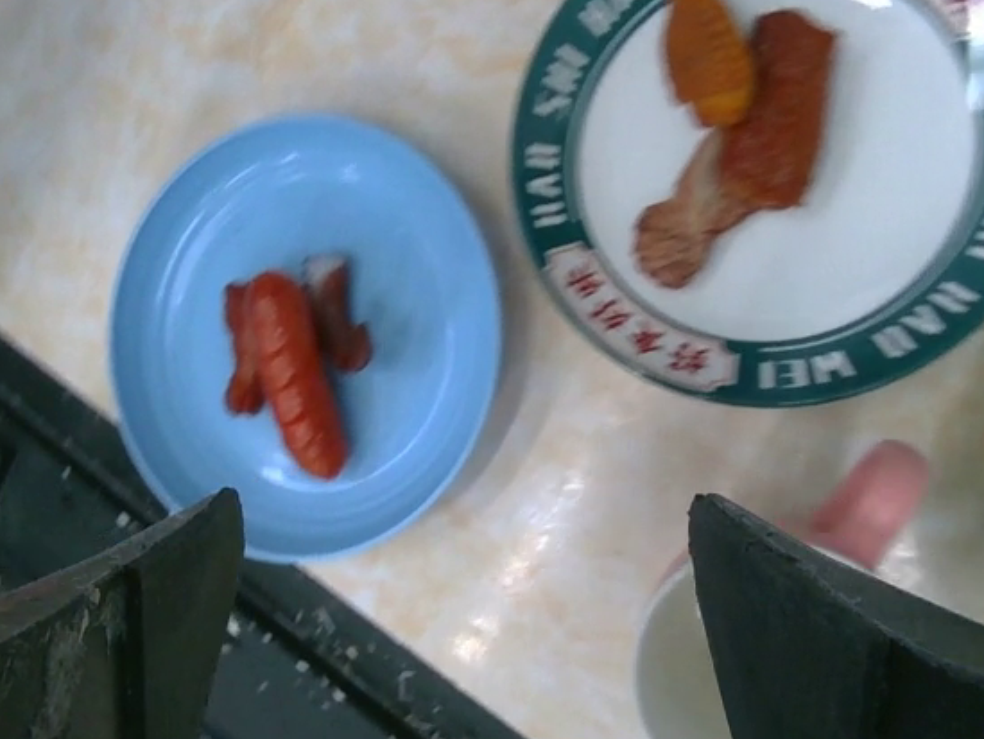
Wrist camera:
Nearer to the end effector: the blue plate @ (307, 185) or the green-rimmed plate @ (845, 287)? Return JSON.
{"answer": "green-rimmed plate"}
